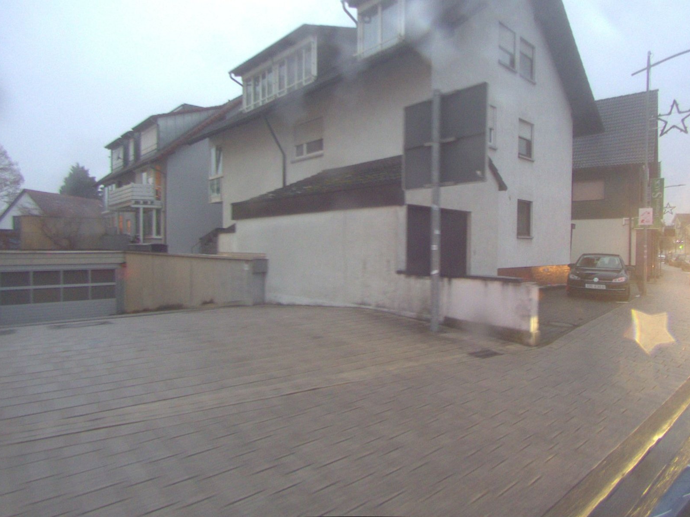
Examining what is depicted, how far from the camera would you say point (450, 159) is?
713 centimetres

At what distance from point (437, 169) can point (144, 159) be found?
24.2 metres

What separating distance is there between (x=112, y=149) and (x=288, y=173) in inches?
984

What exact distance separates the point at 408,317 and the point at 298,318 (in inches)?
83.7

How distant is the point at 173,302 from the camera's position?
1614 centimetres

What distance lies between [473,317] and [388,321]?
150 cm

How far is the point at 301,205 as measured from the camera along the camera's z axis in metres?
10.6

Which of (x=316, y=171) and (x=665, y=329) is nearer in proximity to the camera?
(x=665, y=329)

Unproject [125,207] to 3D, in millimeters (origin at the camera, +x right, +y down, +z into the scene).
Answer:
(-14674, -3296, 29022)

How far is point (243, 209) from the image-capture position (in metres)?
12.5

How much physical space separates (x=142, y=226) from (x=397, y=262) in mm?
23812

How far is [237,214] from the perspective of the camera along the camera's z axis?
12.8m

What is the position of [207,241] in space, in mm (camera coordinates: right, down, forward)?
(-4594, -550, 14452)

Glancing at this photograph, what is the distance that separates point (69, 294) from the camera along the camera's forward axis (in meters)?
19.7

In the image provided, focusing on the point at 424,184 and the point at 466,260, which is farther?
the point at 466,260

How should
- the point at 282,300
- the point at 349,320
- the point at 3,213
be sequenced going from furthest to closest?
1. the point at 3,213
2. the point at 282,300
3. the point at 349,320

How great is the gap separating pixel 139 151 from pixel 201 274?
19344 mm

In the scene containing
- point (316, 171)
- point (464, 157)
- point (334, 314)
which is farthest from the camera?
point (316, 171)

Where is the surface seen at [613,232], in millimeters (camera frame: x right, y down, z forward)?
(15483, -1470, 24165)

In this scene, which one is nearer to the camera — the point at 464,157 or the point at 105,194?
the point at 464,157

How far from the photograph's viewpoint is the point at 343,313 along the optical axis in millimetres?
8241

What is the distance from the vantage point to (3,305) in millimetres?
18322

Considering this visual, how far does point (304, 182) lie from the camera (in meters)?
13.2
